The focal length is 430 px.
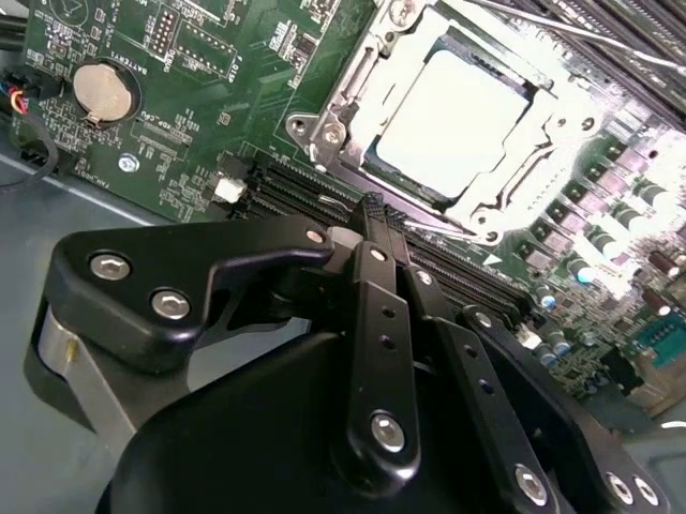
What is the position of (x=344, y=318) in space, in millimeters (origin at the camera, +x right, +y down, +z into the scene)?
(1, 14, 95)

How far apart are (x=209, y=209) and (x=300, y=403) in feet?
0.352

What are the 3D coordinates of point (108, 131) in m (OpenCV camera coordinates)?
(-0.089, -0.048, 0.162)

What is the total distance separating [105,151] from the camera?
166 millimetres

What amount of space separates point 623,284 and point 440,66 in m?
0.137

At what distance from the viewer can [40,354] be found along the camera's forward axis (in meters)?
0.078

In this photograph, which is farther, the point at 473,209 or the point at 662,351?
the point at 662,351

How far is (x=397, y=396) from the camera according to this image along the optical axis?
70mm

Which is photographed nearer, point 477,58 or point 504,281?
point 477,58

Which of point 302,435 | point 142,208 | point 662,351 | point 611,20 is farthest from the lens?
point 662,351

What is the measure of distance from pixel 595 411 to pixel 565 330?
0.055 metres

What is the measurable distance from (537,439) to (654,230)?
0.139 meters

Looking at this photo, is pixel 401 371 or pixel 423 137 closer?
pixel 401 371

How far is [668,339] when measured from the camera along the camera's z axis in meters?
0.205

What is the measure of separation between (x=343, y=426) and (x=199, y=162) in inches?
5.32

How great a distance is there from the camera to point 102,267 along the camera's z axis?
7.2cm

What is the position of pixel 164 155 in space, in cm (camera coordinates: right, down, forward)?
(-7.0, -3.9, 16.7)

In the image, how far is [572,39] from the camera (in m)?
0.143

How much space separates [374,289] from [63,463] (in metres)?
0.251

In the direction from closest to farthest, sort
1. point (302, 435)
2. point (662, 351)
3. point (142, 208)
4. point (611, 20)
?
point (302, 435) → point (611, 20) → point (142, 208) → point (662, 351)

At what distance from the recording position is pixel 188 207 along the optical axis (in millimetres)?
178

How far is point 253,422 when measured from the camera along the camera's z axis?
6.3cm

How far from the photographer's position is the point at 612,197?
0.174 m
